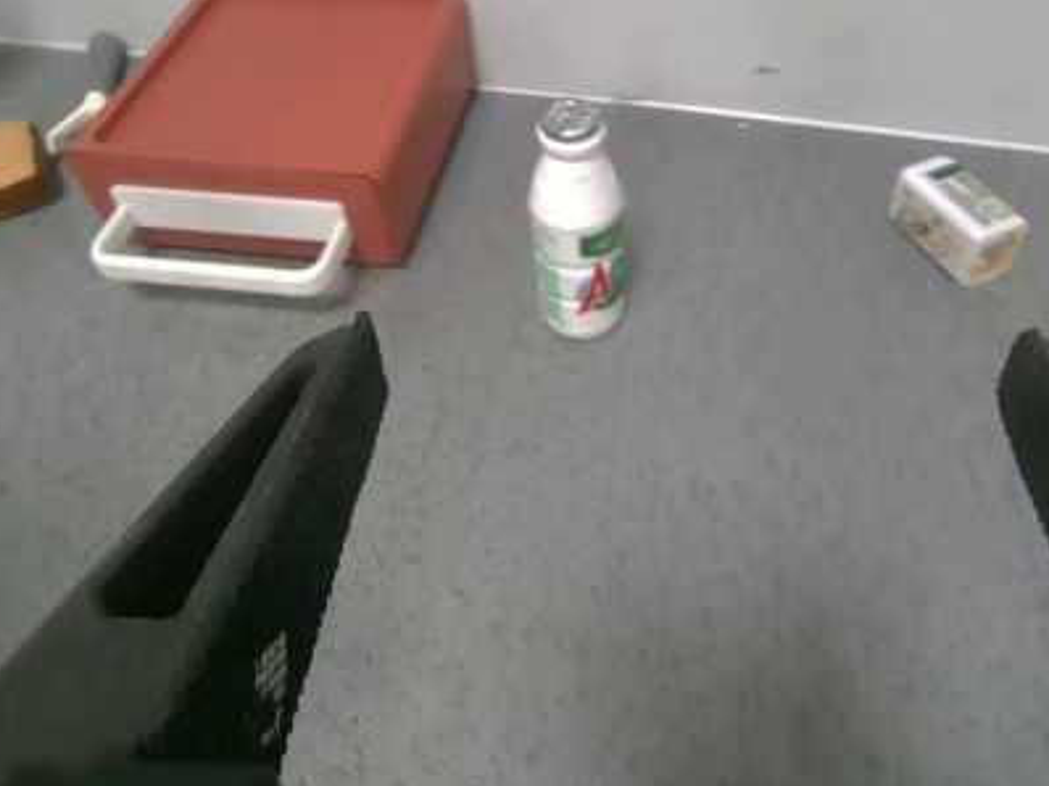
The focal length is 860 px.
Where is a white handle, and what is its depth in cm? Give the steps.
Pixel: (243, 214)
Edge pixels: (97, 232), (347, 251)
Apparent span = √((347 - 97)² + (251 - 232)²) = 251 px
Physical span ≈ 15.6 cm
Depth = focal length · physical span / apparent span = 860 · 15.6 / 251 = 53.5 cm
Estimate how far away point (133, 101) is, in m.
0.544
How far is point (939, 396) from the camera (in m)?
0.494
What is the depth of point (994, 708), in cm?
38.6
